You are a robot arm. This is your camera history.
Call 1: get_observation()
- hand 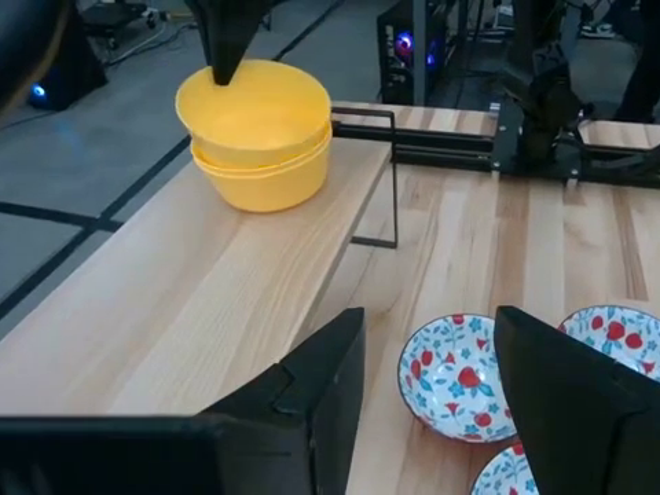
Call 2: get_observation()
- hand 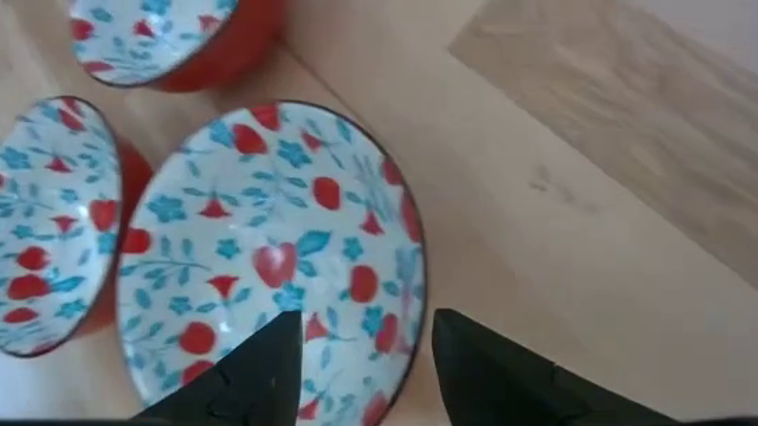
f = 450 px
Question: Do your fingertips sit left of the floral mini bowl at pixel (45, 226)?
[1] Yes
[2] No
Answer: [2]

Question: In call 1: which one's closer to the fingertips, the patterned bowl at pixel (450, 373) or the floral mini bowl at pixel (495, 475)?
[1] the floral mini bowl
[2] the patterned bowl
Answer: [1]

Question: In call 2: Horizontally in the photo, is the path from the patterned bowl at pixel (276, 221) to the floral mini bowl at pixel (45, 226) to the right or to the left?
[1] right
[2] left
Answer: [2]

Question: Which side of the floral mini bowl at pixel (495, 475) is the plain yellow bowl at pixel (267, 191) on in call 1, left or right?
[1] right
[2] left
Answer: [2]

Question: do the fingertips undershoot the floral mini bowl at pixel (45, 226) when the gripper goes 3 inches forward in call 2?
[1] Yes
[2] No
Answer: [1]

